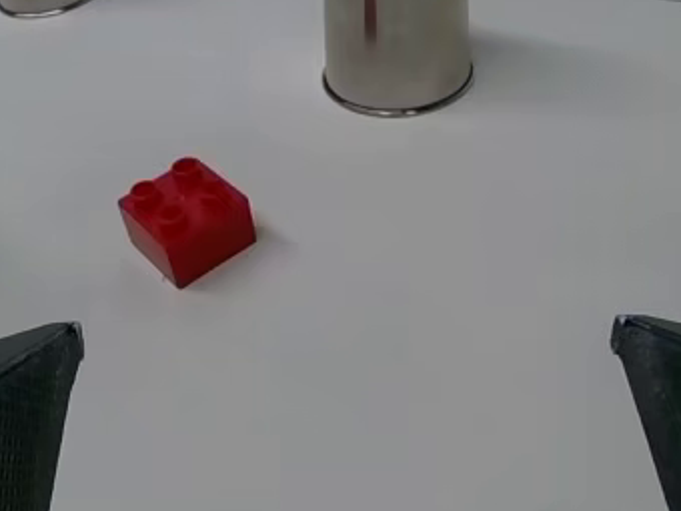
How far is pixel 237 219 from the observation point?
0.231 meters

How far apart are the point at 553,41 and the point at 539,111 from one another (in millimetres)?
44

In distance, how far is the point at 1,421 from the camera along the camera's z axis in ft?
0.236

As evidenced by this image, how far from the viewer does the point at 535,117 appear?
273 mm

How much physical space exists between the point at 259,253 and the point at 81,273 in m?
0.056

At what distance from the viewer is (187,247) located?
223 mm

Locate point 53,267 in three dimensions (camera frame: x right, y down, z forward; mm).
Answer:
(-90, 4, 241)

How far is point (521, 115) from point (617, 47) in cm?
5.3

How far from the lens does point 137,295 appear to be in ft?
0.756

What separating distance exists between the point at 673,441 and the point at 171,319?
0.156 m

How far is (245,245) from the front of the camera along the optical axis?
23.9 centimetres

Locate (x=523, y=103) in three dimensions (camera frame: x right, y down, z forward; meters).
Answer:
(0.062, -0.052, 0.279)

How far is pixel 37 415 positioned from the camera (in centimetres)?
8.2

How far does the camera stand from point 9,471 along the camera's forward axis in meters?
0.073

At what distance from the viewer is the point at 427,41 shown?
0.270 meters

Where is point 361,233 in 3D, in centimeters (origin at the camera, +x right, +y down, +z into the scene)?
(0.6, -0.7, 24.1)

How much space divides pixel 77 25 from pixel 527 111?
0.210 meters
